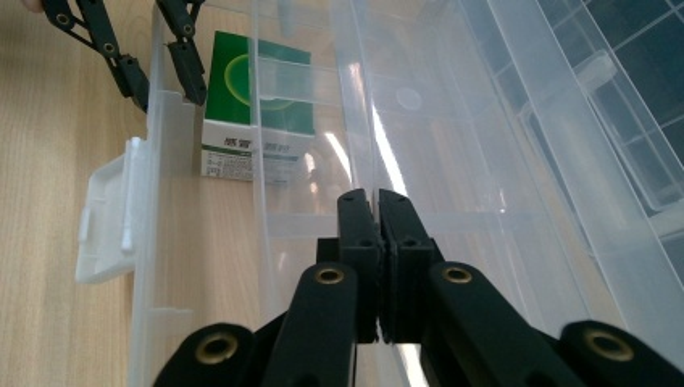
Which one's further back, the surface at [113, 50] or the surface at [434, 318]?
The surface at [113, 50].
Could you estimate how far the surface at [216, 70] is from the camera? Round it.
0.25 m.
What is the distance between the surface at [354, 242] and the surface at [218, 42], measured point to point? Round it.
0.24 m.
